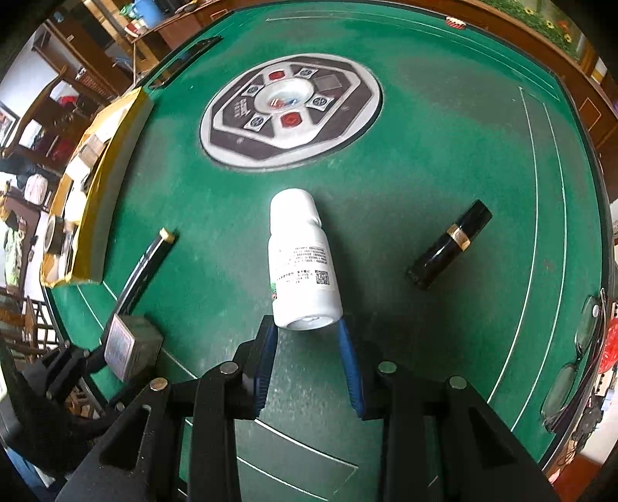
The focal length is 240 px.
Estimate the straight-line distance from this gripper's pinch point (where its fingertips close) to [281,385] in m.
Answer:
0.048

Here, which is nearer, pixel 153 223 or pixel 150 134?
pixel 153 223

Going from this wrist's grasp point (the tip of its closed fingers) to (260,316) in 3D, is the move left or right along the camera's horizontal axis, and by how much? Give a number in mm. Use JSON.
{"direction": "left", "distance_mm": 32}

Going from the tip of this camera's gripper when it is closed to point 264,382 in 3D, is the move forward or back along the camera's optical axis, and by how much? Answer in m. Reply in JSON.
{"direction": "back", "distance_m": 0.048}

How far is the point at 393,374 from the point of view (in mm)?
73

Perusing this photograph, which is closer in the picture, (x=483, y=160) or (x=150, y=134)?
(x=483, y=160)

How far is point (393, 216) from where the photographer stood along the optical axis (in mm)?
149

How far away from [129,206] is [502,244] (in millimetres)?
348

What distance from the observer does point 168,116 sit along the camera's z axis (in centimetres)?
23.1

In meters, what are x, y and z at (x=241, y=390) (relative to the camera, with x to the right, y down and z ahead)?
(-0.023, 0.046, 0.072)

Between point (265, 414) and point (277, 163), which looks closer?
point (265, 414)

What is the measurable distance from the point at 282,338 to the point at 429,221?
4.84 inches

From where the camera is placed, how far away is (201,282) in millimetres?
164

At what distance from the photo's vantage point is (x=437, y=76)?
0.563ft

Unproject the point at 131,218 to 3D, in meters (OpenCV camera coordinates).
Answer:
(-0.188, -0.044, 0.198)

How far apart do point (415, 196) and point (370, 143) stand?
0.184 feet

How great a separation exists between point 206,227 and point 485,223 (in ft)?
0.662

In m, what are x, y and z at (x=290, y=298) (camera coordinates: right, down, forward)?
(-0.008, 0.017, 0.106)

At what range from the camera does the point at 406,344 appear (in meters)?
0.130

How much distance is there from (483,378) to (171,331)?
0.233 metres

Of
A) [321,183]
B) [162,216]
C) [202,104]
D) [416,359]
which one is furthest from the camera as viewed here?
[202,104]

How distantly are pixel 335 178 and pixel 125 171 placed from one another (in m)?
0.267

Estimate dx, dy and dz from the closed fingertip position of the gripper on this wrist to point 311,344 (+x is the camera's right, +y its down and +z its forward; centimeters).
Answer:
(0.1, 1.6, 1.1)

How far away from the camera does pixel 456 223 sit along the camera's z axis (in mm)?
125

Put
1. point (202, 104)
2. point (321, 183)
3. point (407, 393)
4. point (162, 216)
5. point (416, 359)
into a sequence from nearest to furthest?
point (407, 393)
point (416, 359)
point (321, 183)
point (162, 216)
point (202, 104)

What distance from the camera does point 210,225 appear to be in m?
0.174

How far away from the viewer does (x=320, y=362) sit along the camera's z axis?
13.7 centimetres
